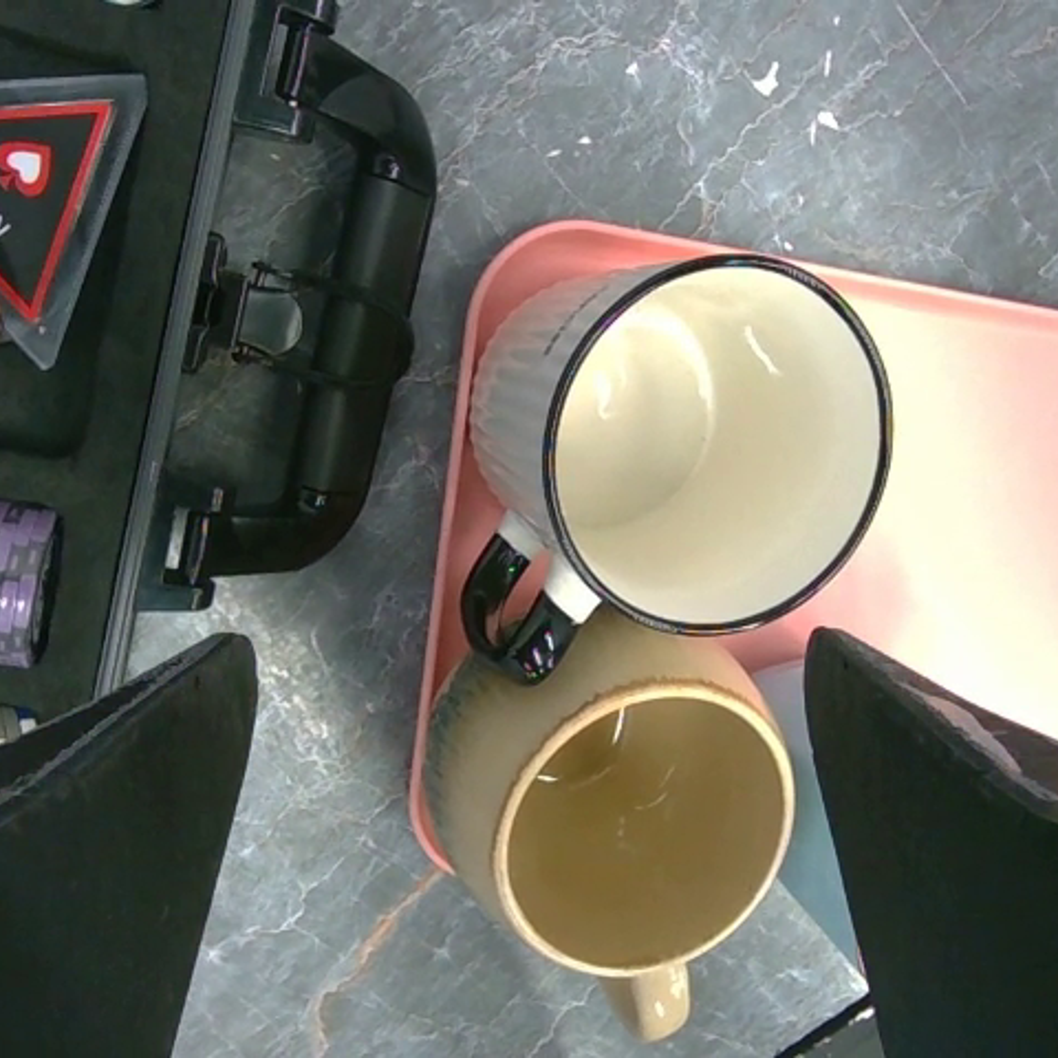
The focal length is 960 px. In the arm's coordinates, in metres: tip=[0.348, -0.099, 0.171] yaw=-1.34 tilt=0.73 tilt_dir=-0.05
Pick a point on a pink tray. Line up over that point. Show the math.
Pink tray: pixel (1012, 578)
Spot straight below the gripper: (404, 500)
Offset right in the picture ≈ 0.238 m
Offset up in the picture ≈ -0.042 m
Picture right, in the arm's axes = (cos(yaw), sin(yaw)) = (cos(-1.34), sin(-1.34)) = (0.229, -0.973)
Picture up, in the arm's axes = (-sin(yaw), cos(yaw)) = (0.973, 0.229)
Move = offset right × picture right + offset up × picture up = 0.238 × (0.229, -0.973) + (-0.042) × (0.973, 0.229) = (0.014, -0.241) m
Goal = tip + move = (0.348, -0.099) + (0.014, -0.241) = (0.362, -0.340) m
Length of the move = √(0.014² + (-0.241)²) = 0.241 m
Lined up to begin with (within 0.02 m)? 0.241 ≥ 0.02, so no
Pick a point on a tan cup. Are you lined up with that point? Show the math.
Tan cup: pixel (609, 781)
Spot straight below the gripper: (404, 500)
Offset right in the picture ≈ 0.063 m
Offset up in the picture ≈ -0.094 m
Picture right, in the arm's axes = (cos(yaw), sin(yaw)) = (cos(-1.34), sin(-1.34)) = (0.229, -0.973)
Picture up, in the arm's axes = (-sin(yaw), cos(yaw)) = (0.973, 0.229)
Move = offset right × picture right + offset up × picture up = 0.063 × (0.229, -0.973) + (-0.094) × (0.973, 0.229) = (-0.077, -0.083) m
Goal = tip + move = (0.348, -0.099) + (-0.077, -0.083) = (0.271, -0.182) m
Length of the move = √((-0.077)² + (-0.083)²) = 0.113 m
Lined up (within 0.02 m)? 0.113 ≥ 0.02, so no
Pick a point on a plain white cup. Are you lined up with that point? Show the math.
Plain white cup: pixel (682, 402)
Spot straight below the gripper: (404, 500)
Offset right in the picture ≈ 0.089 m
Offset up in the picture ≈ 0.030 m
Picture right, in the arm's axes = (cos(yaw), sin(yaw)) = (cos(-1.34), sin(-1.34)) = (0.229, -0.973)
Picture up, in the arm's axes = (-sin(yaw), cos(yaw)) = (0.973, 0.229)
Move = offset right × picture right + offset up × picture up = 0.089 × (0.229, -0.973) + 0.030 × (0.973, 0.229) = (0.050, -0.080) m
Goal = tip + move = (0.348, -0.099) + (0.050, -0.080) = (0.398, -0.179) m
Length of the move = √(0.050² + (-0.080)²) = 0.094 m
Lined up (within 0.02 m)? 0.094 ≥ 0.02, so no
